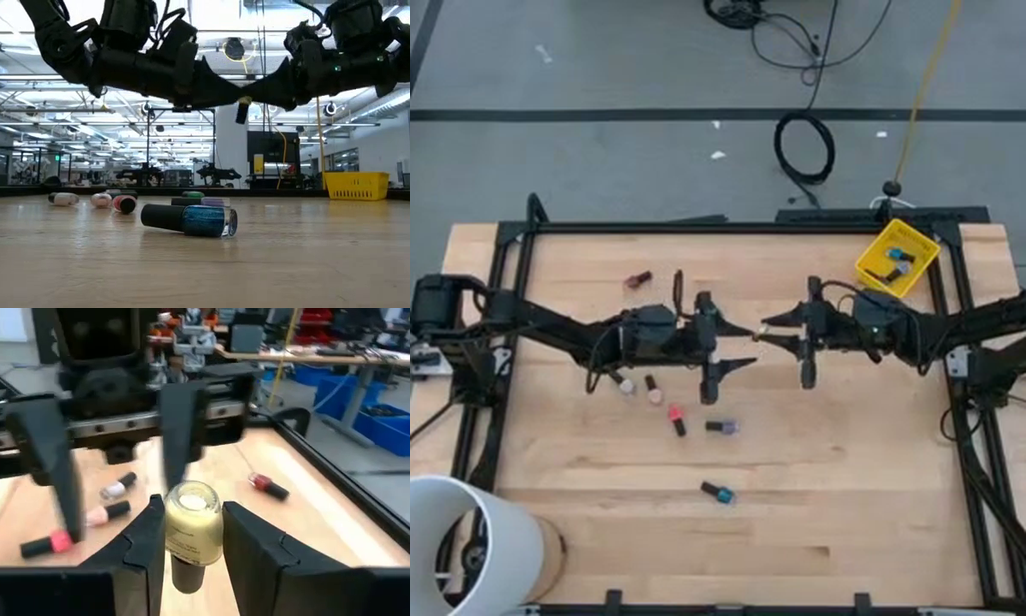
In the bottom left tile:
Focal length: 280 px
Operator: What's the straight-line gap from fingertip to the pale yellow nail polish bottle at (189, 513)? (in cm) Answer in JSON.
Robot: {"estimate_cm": 1.6}
